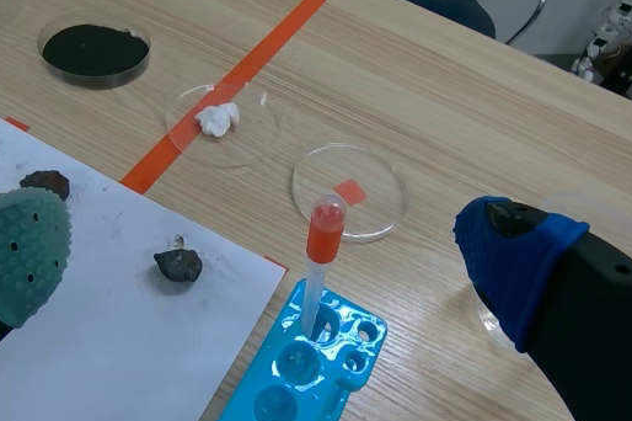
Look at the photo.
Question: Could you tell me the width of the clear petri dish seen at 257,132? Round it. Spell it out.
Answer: nine centimetres

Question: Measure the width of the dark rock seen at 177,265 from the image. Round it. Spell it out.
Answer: three centimetres

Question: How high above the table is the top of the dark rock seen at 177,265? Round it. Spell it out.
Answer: two centimetres

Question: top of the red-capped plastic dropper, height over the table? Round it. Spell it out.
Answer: sixteen centimetres

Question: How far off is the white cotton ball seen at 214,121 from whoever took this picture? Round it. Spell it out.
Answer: thirty-seven centimetres

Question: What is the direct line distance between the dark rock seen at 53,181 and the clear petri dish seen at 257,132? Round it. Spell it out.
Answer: sixteen centimetres

